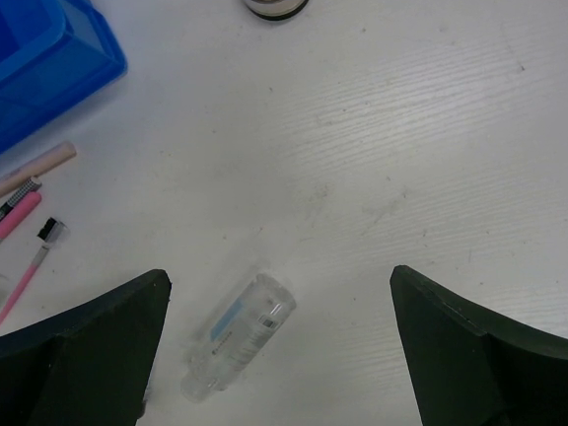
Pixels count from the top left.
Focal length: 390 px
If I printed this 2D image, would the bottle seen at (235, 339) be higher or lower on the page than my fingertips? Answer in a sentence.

The bottle seen at (235, 339) is lower in the 2D image.

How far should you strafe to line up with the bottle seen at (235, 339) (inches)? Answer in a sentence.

Centering the tool tip on the bottle seen at (235, 339) calls for a sideways translation of 1.5 in to the left.

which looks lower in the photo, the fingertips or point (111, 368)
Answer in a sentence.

In the photo, point (111, 368) appears lower than the fingertips.

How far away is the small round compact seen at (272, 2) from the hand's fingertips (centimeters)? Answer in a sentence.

Measured from the fingertips, the small round compact seen at (272, 2) is 23.9 cm away.

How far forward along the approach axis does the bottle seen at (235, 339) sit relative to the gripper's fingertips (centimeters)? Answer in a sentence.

The gripper's remaining advance to be level with the bottle seen at (235, 339) is 4.4 cm.

